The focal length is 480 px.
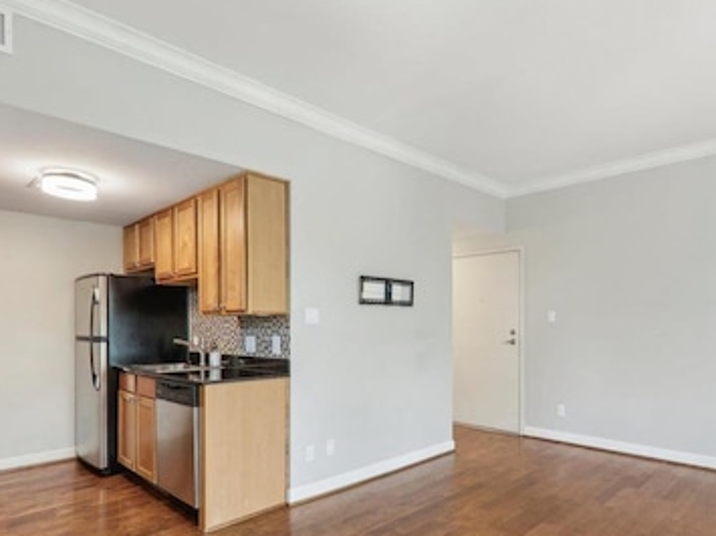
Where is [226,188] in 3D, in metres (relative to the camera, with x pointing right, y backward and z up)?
(-0.92, -3.43, 0.53)

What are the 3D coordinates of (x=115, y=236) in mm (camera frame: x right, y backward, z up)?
(-2445, -4874, 284)

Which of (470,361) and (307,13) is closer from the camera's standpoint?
(307,13)

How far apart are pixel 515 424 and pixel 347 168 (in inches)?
136

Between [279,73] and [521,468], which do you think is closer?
[279,73]

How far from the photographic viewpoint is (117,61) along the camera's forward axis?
263 centimetres

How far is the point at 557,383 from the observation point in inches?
199

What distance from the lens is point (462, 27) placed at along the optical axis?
2659mm

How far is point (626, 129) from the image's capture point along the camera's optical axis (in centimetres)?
405

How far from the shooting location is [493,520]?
297cm

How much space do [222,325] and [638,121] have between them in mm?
3694

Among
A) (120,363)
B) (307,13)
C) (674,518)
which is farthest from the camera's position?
(120,363)

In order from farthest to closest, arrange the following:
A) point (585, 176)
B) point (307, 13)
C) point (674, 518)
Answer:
1. point (585, 176)
2. point (674, 518)
3. point (307, 13)

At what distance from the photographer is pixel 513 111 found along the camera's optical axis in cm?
368

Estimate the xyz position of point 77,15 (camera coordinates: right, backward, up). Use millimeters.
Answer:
(-1354, -2447, 1197)

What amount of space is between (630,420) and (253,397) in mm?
3647

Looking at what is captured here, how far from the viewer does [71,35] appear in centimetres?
248

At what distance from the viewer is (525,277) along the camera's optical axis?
5.45 meters

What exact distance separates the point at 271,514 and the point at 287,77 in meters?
2.81

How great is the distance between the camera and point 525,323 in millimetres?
5386

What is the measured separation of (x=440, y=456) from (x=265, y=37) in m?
3.70

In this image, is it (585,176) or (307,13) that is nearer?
(307,13)

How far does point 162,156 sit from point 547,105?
263 cm
